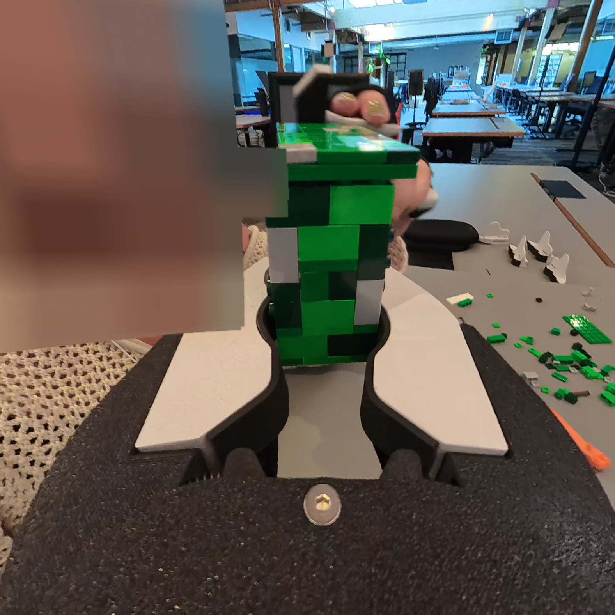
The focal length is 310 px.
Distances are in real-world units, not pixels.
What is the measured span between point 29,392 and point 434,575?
0.295 metres

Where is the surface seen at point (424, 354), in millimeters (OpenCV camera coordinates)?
(31, 12, 81)

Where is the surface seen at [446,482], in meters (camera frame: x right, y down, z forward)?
(0.029, 0.035, 0.064)

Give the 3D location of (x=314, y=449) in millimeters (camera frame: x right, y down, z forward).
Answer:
(11, 154, 362)

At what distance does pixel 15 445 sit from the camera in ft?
0.747

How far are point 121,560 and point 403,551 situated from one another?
0.039m

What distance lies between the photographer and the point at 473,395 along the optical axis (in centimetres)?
7.1

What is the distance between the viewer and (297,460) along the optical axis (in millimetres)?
353

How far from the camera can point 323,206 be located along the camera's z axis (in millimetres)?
73

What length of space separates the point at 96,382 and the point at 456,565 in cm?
31.9

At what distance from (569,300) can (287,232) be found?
65.4cm

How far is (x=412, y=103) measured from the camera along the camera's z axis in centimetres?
434.0

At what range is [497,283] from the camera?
0.588m

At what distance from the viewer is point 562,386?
1.288ft

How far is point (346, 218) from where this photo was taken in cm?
7.5

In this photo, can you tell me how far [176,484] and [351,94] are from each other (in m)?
0.180

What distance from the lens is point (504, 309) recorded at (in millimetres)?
523

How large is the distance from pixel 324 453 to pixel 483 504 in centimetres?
33.1
